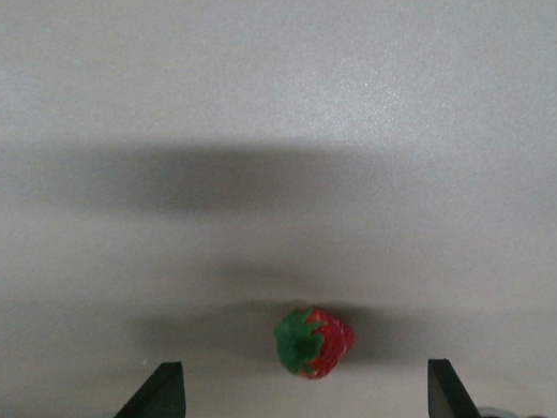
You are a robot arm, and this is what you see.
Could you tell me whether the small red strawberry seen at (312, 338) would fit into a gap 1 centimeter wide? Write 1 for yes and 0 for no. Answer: 0
